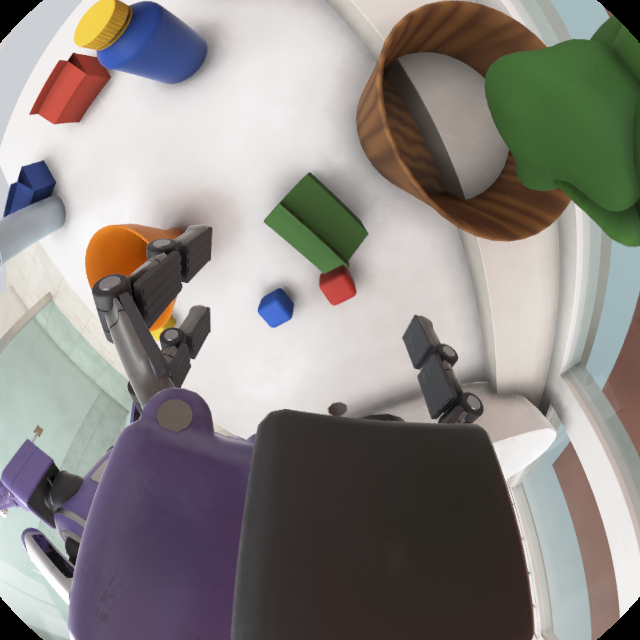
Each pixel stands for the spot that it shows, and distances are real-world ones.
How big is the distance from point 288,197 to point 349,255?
0.241 feet

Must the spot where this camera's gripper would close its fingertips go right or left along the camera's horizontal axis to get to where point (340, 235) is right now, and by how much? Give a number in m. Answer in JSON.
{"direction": "right", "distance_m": 0.022}

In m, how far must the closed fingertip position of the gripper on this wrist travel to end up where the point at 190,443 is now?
0.12

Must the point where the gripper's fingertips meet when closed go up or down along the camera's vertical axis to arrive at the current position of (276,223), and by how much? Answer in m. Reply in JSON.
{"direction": "up", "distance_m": 0.077}

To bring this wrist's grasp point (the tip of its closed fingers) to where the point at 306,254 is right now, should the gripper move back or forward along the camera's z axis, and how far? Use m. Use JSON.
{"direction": "forward", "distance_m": 0.081}

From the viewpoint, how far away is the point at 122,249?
0.21m

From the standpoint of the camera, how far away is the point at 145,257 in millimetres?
242

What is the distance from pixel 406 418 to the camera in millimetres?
392

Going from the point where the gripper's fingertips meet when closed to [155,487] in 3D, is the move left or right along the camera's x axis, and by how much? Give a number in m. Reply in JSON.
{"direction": "left", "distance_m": 0.022}

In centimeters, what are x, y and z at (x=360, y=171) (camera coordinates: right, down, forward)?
(4.2, -15.3, 23.0)

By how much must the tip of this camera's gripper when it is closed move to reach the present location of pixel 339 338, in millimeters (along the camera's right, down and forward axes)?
(32, 35, 205)

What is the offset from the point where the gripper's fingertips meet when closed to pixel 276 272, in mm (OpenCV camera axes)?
(-48, -48, 146)

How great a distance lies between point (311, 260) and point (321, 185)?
0.07 metres

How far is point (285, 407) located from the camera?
461 mm

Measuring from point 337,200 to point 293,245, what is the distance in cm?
5.9

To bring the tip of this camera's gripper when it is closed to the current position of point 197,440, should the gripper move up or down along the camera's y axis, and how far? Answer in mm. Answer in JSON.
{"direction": "down", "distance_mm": 31}

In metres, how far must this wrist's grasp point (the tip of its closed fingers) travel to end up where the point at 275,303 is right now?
0.14

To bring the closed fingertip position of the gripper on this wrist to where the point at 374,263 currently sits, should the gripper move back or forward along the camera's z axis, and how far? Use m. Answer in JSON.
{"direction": "forward", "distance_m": 0.138}

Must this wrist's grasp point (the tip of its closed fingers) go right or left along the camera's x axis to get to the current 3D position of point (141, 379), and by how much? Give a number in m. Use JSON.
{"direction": "left", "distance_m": 0.039}

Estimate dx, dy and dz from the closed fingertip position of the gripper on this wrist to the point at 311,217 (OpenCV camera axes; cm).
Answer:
(-0.3, -7.7, 4.8)
